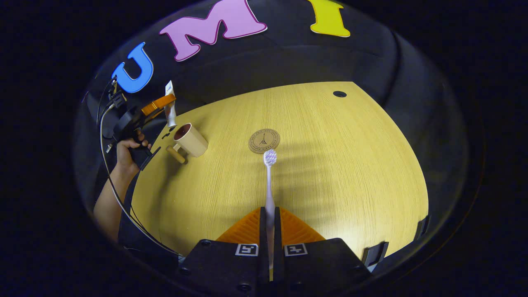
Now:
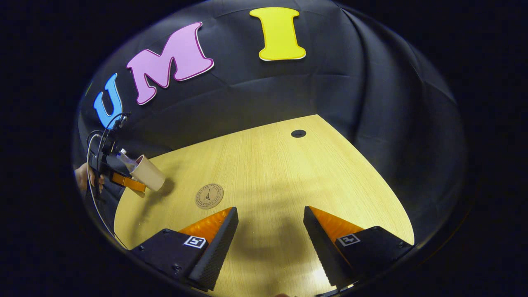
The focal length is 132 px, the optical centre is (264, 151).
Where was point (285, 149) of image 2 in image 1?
[331, 105]
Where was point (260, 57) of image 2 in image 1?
[312, 29]
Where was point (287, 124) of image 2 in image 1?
[327, 85]
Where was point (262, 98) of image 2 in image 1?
[309, 60]
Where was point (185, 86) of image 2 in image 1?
[233, 43]
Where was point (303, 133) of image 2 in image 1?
[344, 94]
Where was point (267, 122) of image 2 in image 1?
[309, 82]
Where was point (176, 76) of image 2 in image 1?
[226, 35]
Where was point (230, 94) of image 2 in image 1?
[280, 52]
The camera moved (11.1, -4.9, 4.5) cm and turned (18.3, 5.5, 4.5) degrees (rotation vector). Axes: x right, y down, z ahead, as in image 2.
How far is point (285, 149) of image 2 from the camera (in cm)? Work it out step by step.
In image 1: (331, 105)
Lens distortion: too large to triangulate
Depth ≈ 38.2 cm
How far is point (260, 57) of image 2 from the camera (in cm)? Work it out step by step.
In image 1: (312, 29)
Lens distortion: too large to triangulate
Depth ≈ 33.3 cm
